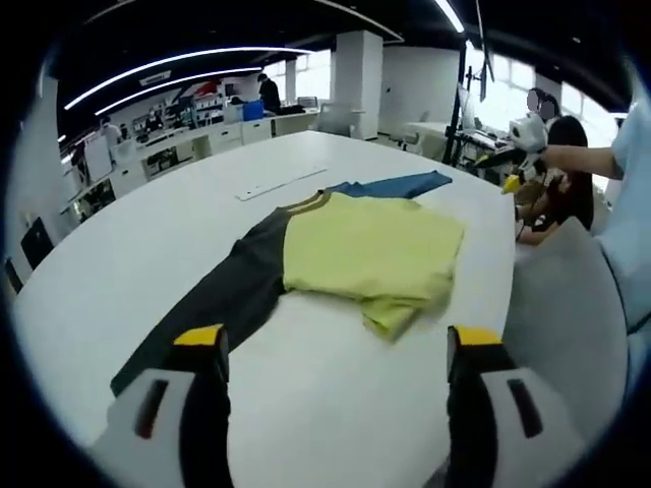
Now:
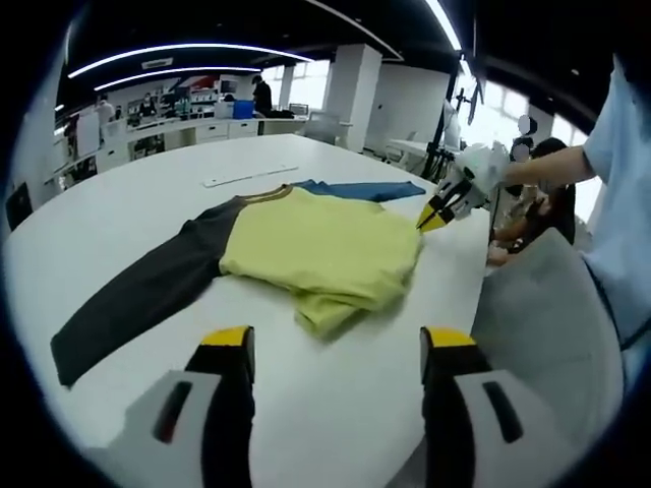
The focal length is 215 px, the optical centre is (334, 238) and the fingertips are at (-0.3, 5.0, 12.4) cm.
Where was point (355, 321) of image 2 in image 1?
[413, 321]
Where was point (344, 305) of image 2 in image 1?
[404, 307]
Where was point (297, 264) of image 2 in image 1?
[356, 273]
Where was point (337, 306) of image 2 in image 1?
[398, 309]
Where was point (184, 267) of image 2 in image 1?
[247, 290]
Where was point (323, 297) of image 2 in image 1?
[386, 302]
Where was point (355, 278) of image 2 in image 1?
[409, 279]
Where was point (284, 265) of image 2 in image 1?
[344, 275]
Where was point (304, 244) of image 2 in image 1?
[357, 251]
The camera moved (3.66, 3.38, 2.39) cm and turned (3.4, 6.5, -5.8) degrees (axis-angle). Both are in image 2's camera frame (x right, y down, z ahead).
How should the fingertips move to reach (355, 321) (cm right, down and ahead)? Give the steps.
Same point in image 1: (413, 321)
Lens distortion: too large to triangulate
Depth ≈ 22.0 cm
Right of the camera ≈ 2.3 cm
Down from the camera ≈ 9.0 cm
From the fingertips = (right, down, depth) − fingertips = (2.3, 9.0, 22.0) − (-0.3, 5.0, 12.4) = (2.6, 4.0, 9.6) cm
Between the fingers? no
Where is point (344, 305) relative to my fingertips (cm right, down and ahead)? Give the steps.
Same point in image 1: (404, 307)
Lens distortion: too large to triangulate
Depth ≈ 20.6 cm
Right of the camera ≈ 1.0 cm
Down from the camera ≈ 6.6 cm
From the fingertips = (right, down, depth) − fingertips = (1.0, 6.6, 20.6) − (-0.3, 5.0, 12.4) = (1.3, 1.6, 8.2) cm
Between the fingers? no
